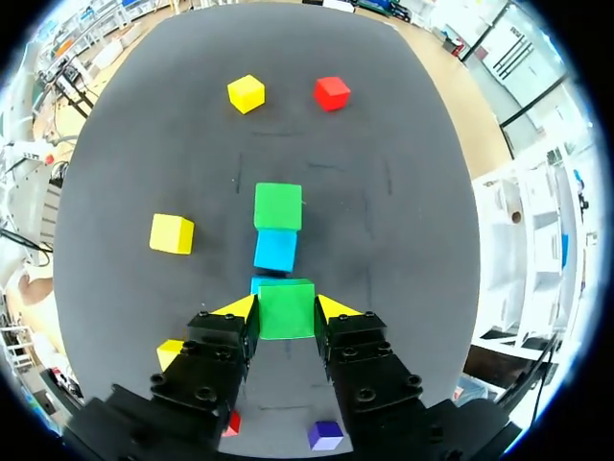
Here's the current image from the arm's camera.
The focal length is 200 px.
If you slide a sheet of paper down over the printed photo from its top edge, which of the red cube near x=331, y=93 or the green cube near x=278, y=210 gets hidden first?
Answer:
the red cube
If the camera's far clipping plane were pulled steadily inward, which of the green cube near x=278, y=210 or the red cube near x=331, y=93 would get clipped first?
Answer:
the red cube
